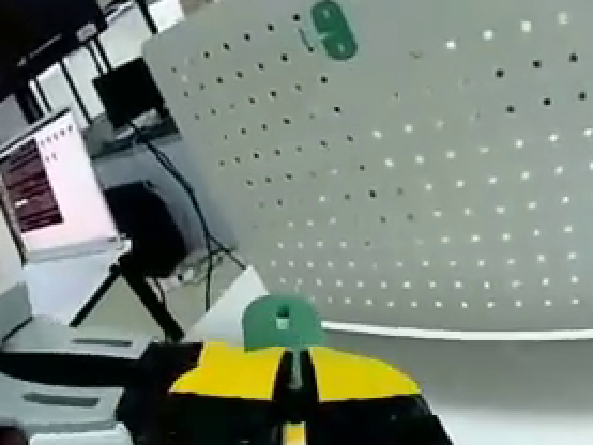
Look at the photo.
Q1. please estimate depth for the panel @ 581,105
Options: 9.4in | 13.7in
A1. 9.4in

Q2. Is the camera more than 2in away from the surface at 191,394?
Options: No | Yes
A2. Yes

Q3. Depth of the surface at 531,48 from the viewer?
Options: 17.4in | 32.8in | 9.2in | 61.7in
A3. 9.2in

